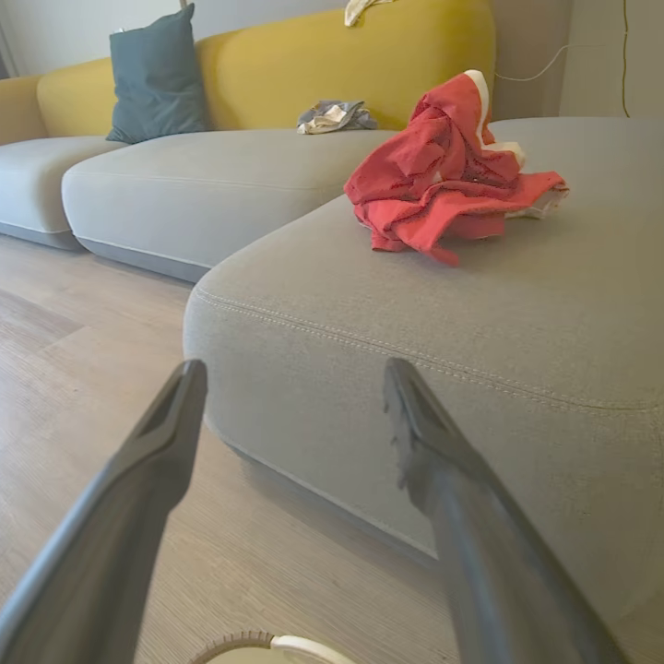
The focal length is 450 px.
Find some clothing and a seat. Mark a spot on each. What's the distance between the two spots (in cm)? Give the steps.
Clothing: at (449, 174), depth: about 45.9 cm
Seat: at (457, 304), depth: about 41.0 cm
Gap across the image: about 13.4 cm
Depth gap = 45.9 - 41.0 = 4.9 cm
Total distance = sqrt(gap across the image^2 + depth gap^2) = sqrt(13.4^2 + 4.9^2) = 14.3 cm
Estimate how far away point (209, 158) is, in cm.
118.8
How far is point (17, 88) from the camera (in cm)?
228.2
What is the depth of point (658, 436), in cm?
31.1
